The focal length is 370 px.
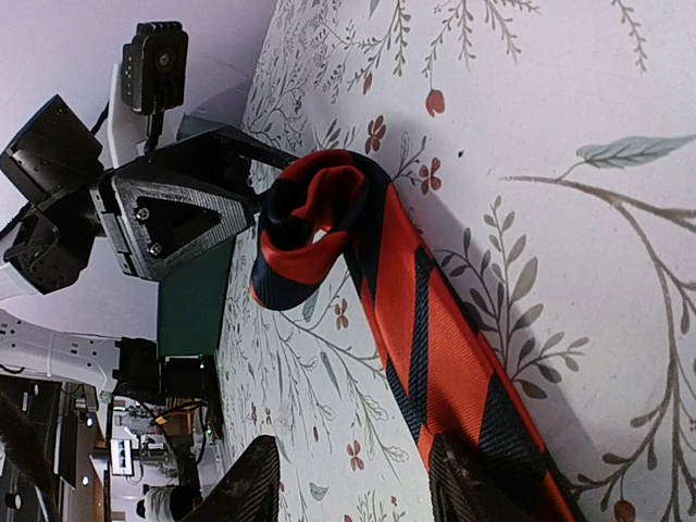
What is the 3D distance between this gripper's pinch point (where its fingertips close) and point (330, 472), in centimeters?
8.4

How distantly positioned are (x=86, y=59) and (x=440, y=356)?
0.60 m

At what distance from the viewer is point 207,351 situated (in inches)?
18.42

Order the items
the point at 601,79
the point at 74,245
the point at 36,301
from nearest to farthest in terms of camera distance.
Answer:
the point at 601,79 → the point at 74,245 → the point at 36,301

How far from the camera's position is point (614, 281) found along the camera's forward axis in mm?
61

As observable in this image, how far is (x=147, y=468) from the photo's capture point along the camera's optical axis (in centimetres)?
247.1

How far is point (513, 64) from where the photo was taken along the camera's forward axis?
86mm

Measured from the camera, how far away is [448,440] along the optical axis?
3.27 inches

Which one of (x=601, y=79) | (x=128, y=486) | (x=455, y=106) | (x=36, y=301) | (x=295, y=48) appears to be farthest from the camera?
(x=128, y=486)

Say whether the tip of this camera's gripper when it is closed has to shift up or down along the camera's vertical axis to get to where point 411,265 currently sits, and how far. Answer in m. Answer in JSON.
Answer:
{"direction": "up", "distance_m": 0.050}

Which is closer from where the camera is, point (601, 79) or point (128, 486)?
point (601, 79)

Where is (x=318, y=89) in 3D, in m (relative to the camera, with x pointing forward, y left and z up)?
(0.219, 0.020, 0.107)

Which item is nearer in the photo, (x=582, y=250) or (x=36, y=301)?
(x=582, y=250)

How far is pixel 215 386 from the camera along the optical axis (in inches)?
18.68

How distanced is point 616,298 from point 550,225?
0.02 metres

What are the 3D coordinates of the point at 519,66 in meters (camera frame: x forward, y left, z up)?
(0.084, -0.046, 0.052)

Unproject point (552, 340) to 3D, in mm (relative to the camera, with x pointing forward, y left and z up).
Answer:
(72, -45, -18)

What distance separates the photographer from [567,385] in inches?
2.65

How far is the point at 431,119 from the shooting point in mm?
117

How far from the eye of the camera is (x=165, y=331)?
420 millimetres

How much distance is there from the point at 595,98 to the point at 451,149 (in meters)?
0.05

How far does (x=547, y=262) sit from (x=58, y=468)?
1063 millimetres

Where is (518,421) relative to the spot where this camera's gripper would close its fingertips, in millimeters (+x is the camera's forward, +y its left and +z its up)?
(-20, -37, 15)

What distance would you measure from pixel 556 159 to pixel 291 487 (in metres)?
0.23

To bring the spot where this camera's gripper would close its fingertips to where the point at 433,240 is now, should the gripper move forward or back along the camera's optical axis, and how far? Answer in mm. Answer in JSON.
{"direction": "forward", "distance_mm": 20}

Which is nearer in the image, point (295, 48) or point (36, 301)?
point (295, 48)
